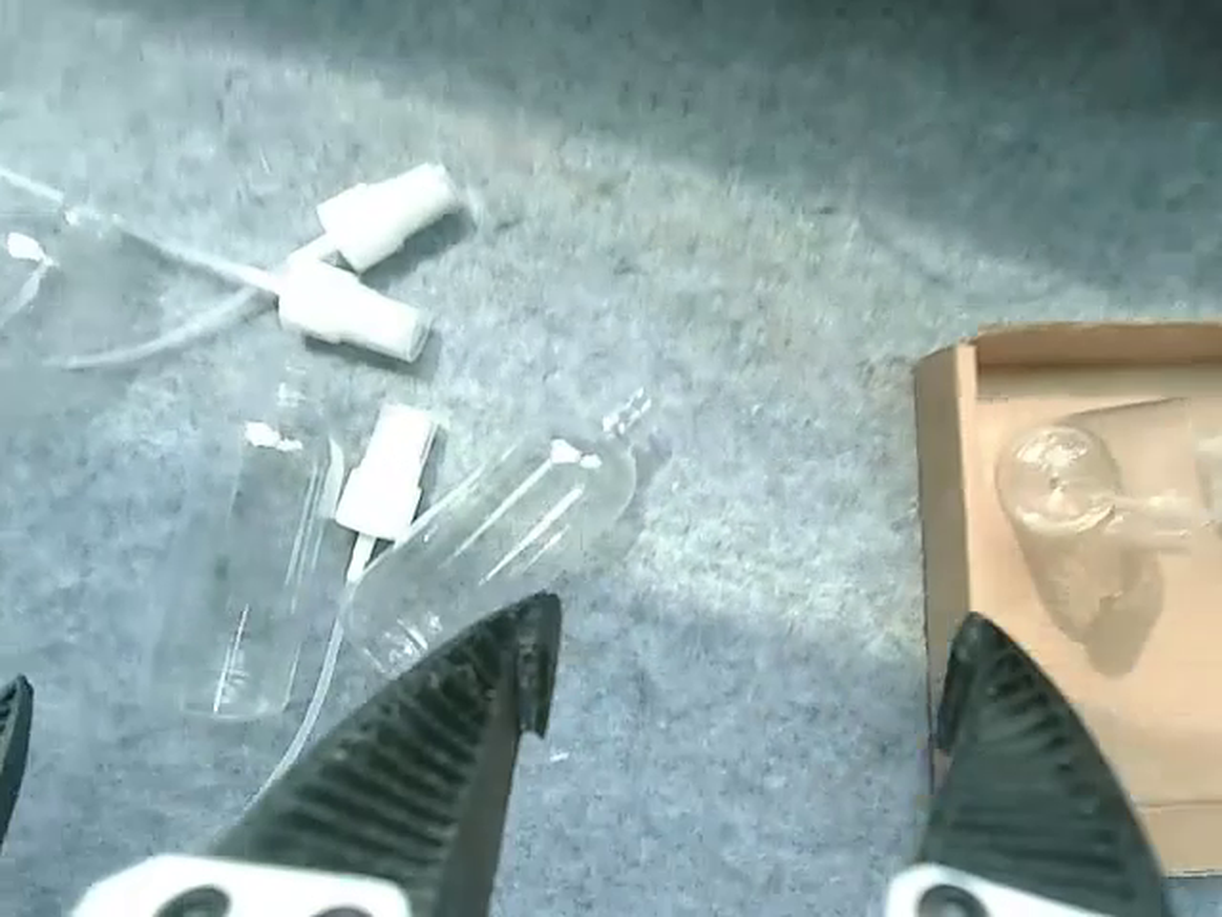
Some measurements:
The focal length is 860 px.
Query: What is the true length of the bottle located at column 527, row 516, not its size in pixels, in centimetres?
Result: 11.0 centimetres
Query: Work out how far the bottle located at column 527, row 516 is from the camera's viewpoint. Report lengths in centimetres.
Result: 28.1 centimetres
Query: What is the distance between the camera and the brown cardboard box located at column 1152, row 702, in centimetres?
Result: 27.9 centimetres
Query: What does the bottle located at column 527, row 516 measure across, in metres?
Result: 0.044 metres
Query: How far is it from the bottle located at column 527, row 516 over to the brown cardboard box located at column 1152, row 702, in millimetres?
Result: 211 millimetres
